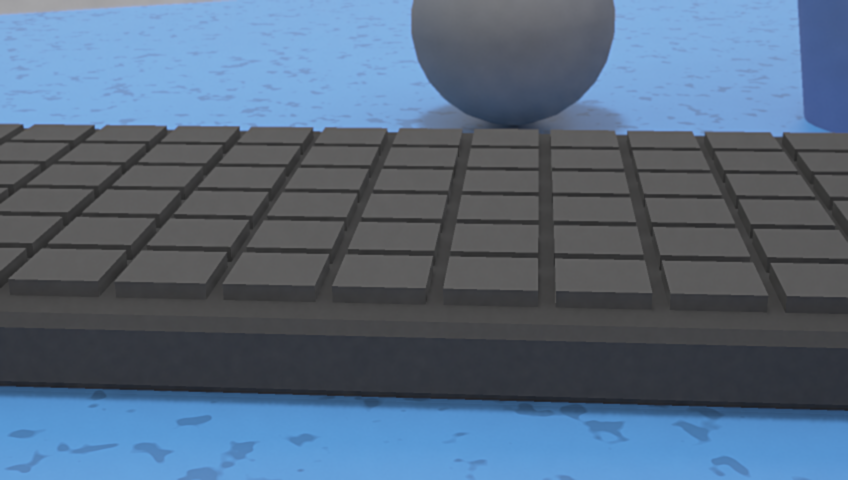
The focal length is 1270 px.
**Question:** Order point <759, 384> and point <211, 204> by distance to the camera: which is closest?
**Answer:** point <759, 384>

**Question:** Order point <719, 45> and point <685, 157> by distance to the camera: which is closest?
**Answer:** point <685, 157>

**Question:** Order point <158, 174> and point <752, 373> by distance to the camera: which is closest?
**Answer:** point <752, 373>

**Question:** Distance of point <580, 193> from camera < 0.12 meters?
**Answer:** nope

**Question:** What's the straight distance from point <752, 373> over to point <719, 45>? I need it in m.
**Answer:** 0.334 meters

